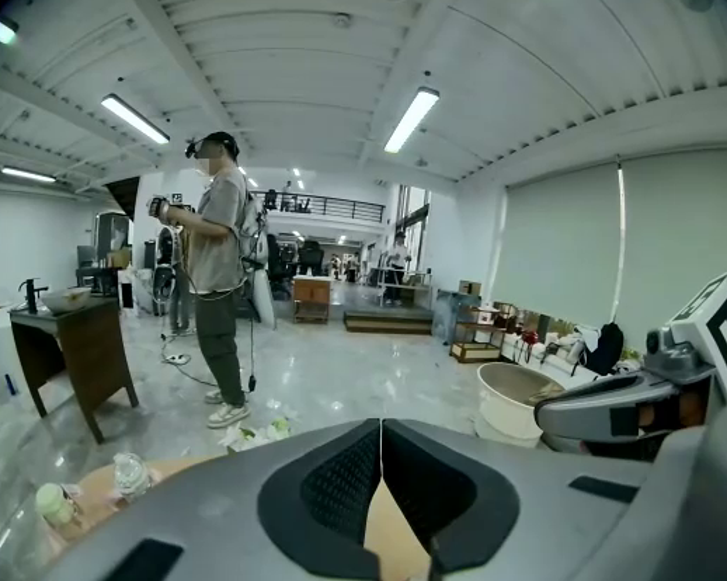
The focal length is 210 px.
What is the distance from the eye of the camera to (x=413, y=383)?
1.75 meters

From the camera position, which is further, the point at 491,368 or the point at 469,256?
the point at 469,256

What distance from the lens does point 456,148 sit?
256.3 cm

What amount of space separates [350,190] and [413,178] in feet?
6.96

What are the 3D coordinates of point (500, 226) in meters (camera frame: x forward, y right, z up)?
(2.790, 2.005, 0.998)

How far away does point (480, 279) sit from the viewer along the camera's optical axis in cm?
302.2

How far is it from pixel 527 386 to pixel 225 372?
1983mm

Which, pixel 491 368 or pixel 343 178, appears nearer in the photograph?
pixel 491 368

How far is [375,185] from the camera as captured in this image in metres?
5.29

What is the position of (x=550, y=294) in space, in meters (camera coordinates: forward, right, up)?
(1.986, 2.184, 0.019)

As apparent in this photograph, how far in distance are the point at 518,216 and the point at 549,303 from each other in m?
1.29

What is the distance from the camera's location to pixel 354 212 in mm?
5083

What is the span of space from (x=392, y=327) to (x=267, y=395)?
2253 millimetres

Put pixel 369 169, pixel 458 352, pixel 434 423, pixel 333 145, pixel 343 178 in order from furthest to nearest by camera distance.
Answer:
1. pixel 343 178
2. pixel 369 169
3. pixel 333 145
4. pixel 458 352
5. pixel 434 423

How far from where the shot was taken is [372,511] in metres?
0.33

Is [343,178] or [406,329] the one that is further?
[343,178]

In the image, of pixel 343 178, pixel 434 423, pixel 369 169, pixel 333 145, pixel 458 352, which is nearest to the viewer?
pixel 434 423

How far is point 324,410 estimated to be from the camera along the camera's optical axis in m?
1.30

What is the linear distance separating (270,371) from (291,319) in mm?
1803

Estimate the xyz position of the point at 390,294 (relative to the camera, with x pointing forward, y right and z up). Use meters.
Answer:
(4.538, 0.587, -0.071)

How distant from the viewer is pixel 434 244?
174.90 inches

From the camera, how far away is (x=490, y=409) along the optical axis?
0.98 meters

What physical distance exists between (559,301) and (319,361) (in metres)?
2.75
